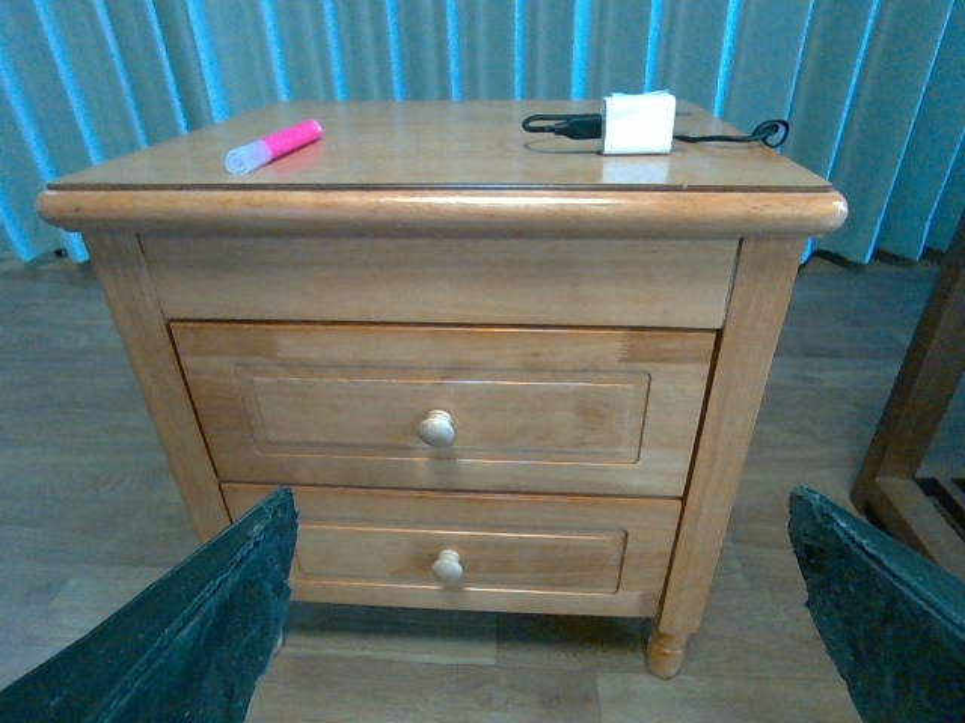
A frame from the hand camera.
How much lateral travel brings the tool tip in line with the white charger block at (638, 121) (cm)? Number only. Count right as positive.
9.2
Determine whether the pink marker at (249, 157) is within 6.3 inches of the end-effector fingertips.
nope
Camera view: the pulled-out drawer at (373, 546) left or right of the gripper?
left
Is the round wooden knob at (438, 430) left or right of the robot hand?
left
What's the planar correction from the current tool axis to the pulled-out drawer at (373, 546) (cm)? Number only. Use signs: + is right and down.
(-10.3, 31.8)
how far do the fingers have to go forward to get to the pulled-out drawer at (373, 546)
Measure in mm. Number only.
291
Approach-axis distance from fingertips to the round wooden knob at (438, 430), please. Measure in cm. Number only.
26.2
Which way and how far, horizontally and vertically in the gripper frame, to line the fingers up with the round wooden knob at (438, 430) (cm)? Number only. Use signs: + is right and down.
(-4.1, 17.5)
